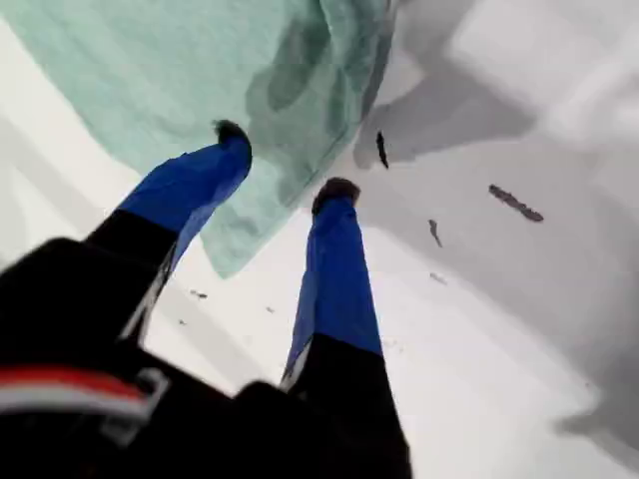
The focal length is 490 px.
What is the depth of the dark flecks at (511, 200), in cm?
15.3
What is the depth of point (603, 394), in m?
0.181
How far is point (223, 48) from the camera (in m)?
0.180
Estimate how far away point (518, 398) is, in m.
0.202
